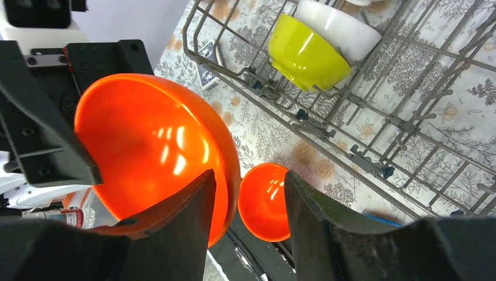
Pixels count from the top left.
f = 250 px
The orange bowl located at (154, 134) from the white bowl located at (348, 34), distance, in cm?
22.6
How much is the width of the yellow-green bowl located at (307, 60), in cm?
5.8
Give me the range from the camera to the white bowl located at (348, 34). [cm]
27.1
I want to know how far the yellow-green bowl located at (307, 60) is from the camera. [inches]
10.9
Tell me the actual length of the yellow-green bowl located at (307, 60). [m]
0.096
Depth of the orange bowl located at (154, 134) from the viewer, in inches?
7.2
